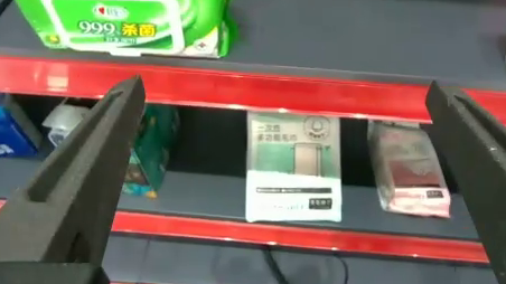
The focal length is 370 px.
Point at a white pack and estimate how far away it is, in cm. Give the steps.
Position in the image: (294, 141)
Edge pixels: (247, 167), (339, 167)
Size in pixels = 339 - 247 = 92 px
Actual size ~ 16.1 cm
Depth = focal length * actual size / size in pixels = 370 * 16.1 / 92 = 64.8 cm
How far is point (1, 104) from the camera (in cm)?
60.0
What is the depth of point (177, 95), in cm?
36.8
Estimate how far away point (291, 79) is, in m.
0.356
